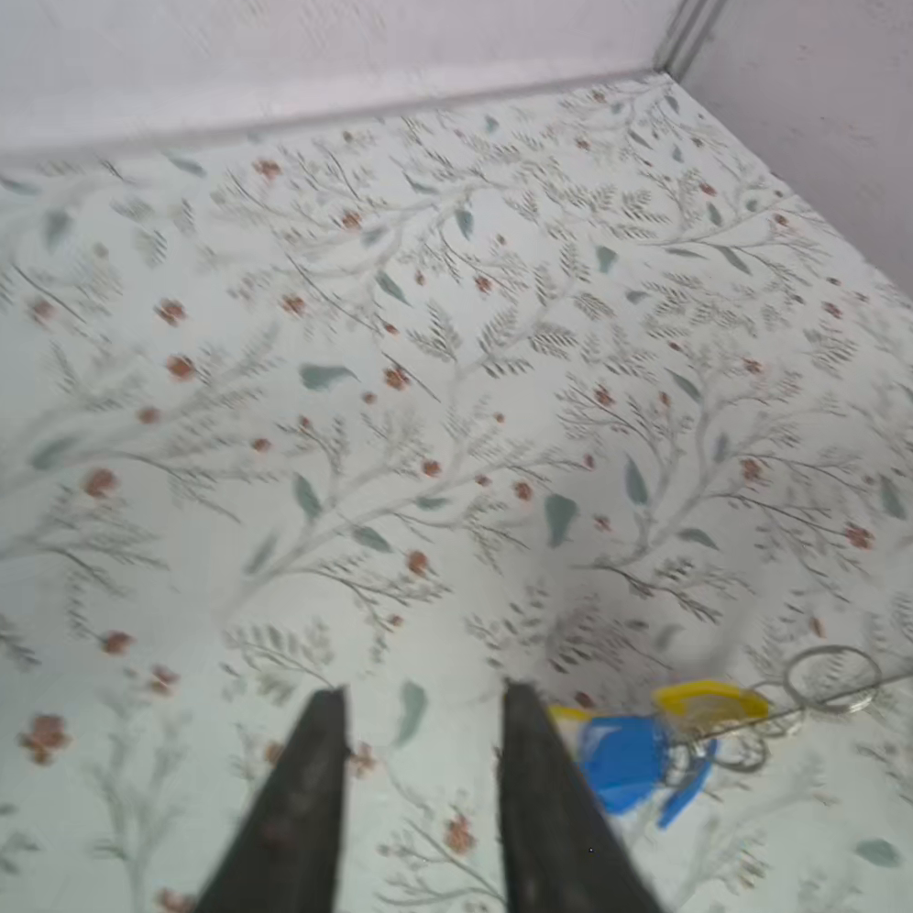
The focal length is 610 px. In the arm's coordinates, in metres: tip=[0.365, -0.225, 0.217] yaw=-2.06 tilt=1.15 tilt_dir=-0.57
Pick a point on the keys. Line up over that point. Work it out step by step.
Keys: pixel (629, 761)
Spot straight below the gripper: (323, 834)
Gap right in the picture ~ 0.110 m
Gap up in the picture ~ 0.017 m
Picture right, in the arm's axes = (cos(yaw), sin(yaw)) = (cos(-2.06), sin(-2.06)) = (-0.470, -0.883)
Picture up, in the arm's axes = (-sin(yaw), cos(yaw)) = (0.883, -0.470)
Move = gap right * picture right + gap up * picture up = 0.110 * (-0.470, -0.883) + 0.017 * (0.883, -0.470) = (-0.037, -0.105) m
Goal = tip + move = (0.365, -0.225) + (-0.037, -0.105) = (0.328, -0.330) m
Distance to move = sqrt((-0.037)**2 + (-0.105)**2) = 0.111 m
Already lined up (within 0.02 m)? 0.111 >= 0.02, so no
